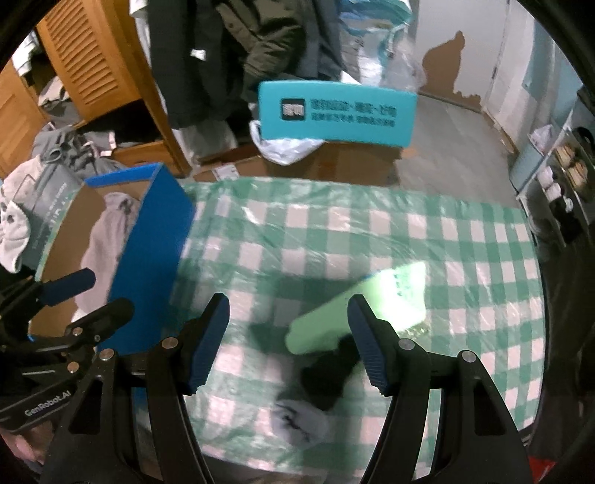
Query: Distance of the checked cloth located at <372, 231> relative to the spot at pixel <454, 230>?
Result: 5.6 inches
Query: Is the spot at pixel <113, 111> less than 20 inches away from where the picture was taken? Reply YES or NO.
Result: NO
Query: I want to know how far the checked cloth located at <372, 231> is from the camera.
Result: 12.1 inches
